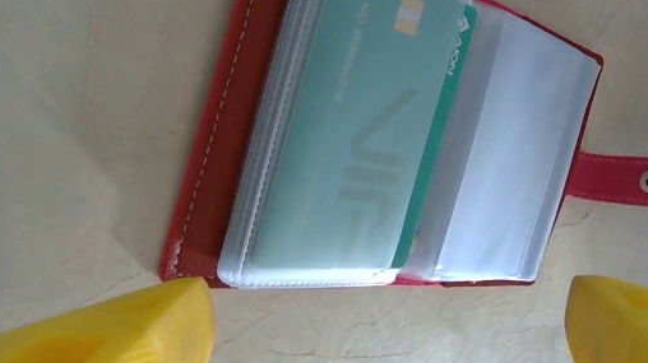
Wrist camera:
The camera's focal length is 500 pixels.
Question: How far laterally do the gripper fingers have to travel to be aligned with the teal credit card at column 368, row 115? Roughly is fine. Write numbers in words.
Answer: Left: five millimetres.

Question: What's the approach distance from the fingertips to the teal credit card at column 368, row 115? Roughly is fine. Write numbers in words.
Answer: Fifty-seven millimetres.

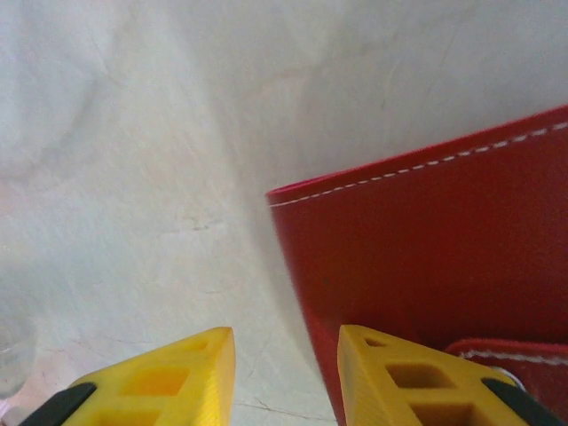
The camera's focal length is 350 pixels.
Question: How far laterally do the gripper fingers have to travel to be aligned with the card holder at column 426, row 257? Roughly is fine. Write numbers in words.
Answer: Right: thirty-four millimetres.

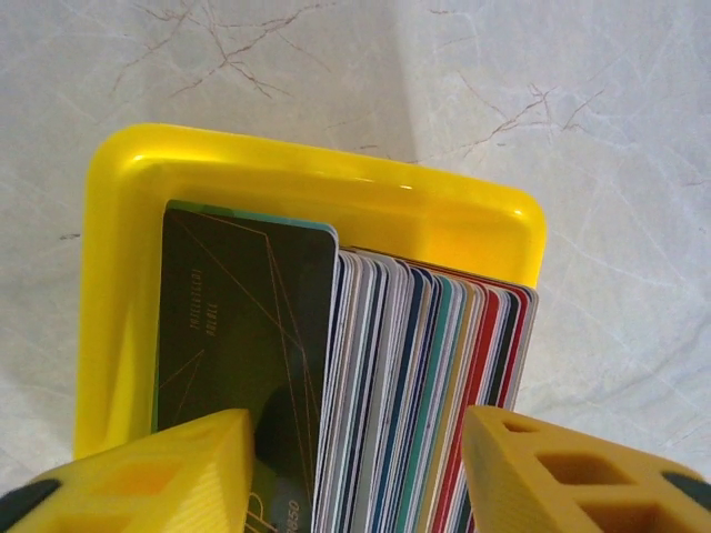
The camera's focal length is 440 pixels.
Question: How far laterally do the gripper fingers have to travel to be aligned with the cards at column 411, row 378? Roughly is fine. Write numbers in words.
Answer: Right: eleven millimetres.

